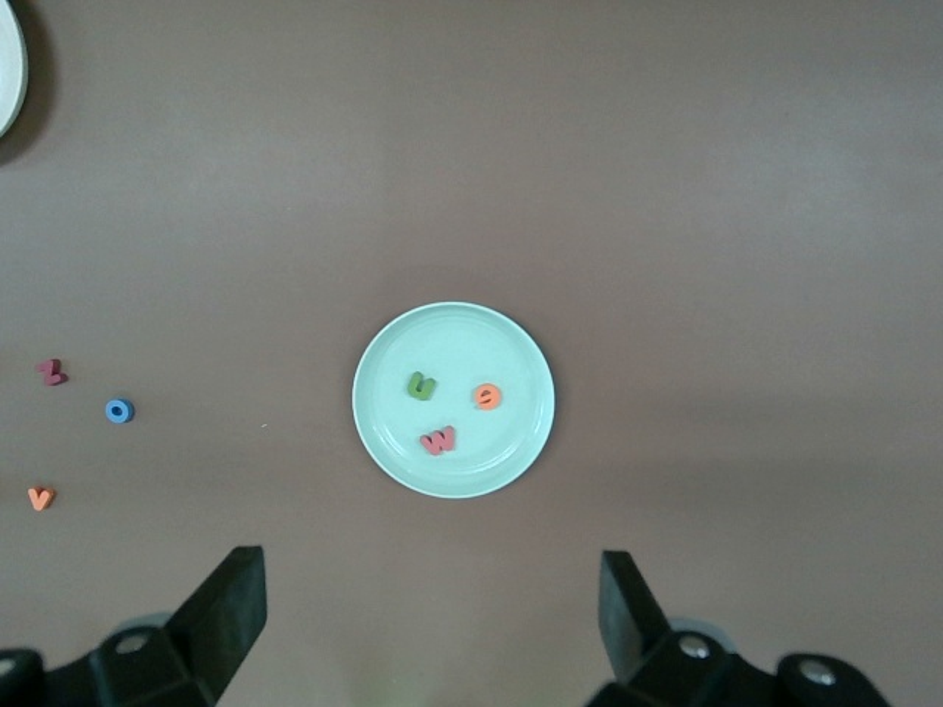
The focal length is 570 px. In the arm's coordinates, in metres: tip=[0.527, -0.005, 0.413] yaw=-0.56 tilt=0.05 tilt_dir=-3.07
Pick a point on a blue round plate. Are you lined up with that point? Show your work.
Blue round plate: at (460, 345)
Where the gripper would land: (478, 355)
Gap right in the picture ≈ -0.018 m
Gap up in the picture ≈ 0.010 m
Picture right, in the arm's axes = (cos(yaw), sin(yaw)) = (cos(-0.56), sin(-0.56)) = (0.847, -0.531)
Picture up, in the arm's axes = (-sin(yaw), cos(yaw)) = (0.531, 0.847)
Move = gap right * picture right + gap up * picture up = -0.018 * (0.847, -0.531) + 0.010 * (0.531, 0.847) = (-0.010, 0.018) m
Target = tip + move = (0.527, -0.005) + (-0.010, 0.018) = (0.517, 0.013) m
Distance to move = sqrt((-0.010)^2 + 0.018^2) = 0.021 m
Lined up (within 0.02 m)? 0.021 >= 0.02, so no
